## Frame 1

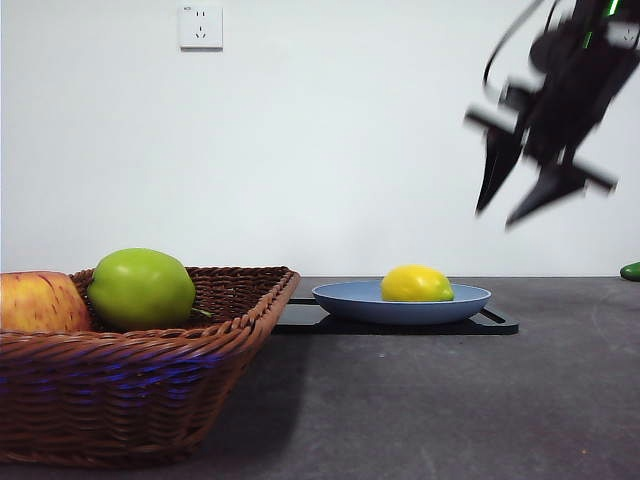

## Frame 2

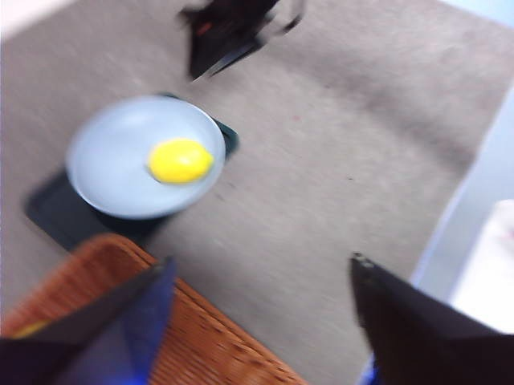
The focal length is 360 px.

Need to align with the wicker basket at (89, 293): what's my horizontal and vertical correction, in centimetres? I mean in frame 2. left: 18.7, then down: 16.8
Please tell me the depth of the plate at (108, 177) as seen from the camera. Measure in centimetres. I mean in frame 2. 49.9
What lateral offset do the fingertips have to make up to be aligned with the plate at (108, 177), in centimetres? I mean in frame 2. left: 21.0
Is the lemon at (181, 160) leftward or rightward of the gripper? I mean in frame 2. left
